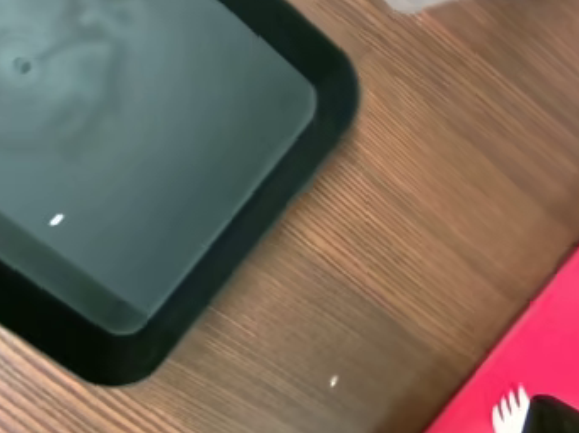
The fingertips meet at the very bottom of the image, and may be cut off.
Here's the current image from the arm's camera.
Align with the black tray at 24,110: left or right? -> Left.
Along the gripper's axis, how far is the black tray at 24,110 ahead of the jaws in millimeters? -> 187 millimetres.
In the end effector frame, what up/down move lines me up with the black tray at 24,110 in millimeters? -> Up 8 millimetres.
